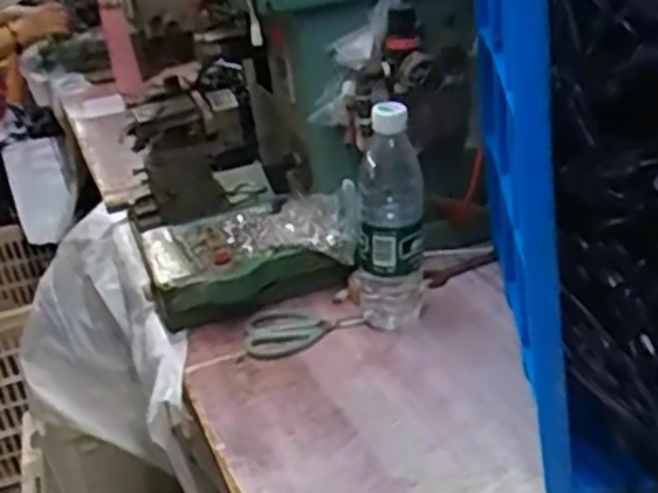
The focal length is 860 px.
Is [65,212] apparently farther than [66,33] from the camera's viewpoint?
Yes

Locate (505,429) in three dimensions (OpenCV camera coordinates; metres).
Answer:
(0.149, 0.155, 0.726)

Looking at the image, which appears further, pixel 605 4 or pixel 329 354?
pixel 329 354

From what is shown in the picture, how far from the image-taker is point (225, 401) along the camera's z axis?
2.665 feet

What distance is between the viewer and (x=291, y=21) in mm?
874

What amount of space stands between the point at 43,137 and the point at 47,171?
83 mm

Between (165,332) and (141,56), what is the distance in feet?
1.059

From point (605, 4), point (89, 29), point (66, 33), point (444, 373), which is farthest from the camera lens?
point (89, 29)

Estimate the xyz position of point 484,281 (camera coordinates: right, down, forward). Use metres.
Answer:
(0.175, 0.039, 0.963)

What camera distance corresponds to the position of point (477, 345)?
83.0cm

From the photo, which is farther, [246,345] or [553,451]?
[246,345]

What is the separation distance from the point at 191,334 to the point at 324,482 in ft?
0.912

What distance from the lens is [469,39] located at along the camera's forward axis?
0.893 meters

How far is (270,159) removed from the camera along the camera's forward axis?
1.025 m

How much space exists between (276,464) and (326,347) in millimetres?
182

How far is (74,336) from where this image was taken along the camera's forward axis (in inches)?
51.84

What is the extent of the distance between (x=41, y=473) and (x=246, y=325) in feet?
2.481

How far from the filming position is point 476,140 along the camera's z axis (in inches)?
37.02

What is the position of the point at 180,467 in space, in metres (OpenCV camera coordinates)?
(-0.156, 0.233, 0.933)

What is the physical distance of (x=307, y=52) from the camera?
914 mm

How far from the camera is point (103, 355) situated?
1.295m

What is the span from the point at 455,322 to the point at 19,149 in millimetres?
1511

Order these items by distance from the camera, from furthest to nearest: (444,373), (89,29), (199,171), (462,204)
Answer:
(89,29), (199,171), (462,204), (444,373)
